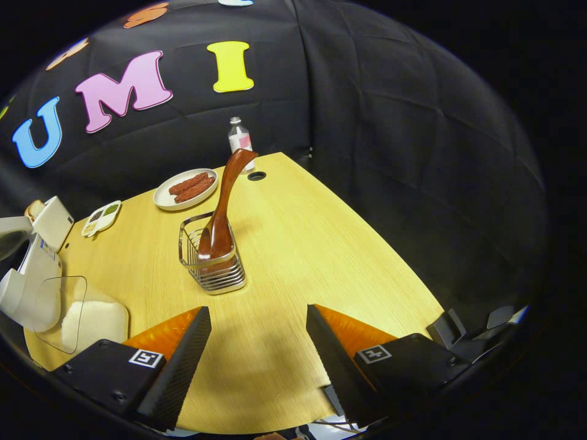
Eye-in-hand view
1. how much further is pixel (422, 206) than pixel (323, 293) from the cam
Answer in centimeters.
36.7 cm
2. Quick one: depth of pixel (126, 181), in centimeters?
54.7 cm
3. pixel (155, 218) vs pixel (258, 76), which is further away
pixel (258, 76)
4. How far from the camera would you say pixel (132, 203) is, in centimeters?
48.5 cm
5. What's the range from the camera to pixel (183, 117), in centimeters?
54.4 cm
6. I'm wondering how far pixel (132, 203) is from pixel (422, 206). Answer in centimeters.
102.6 cm
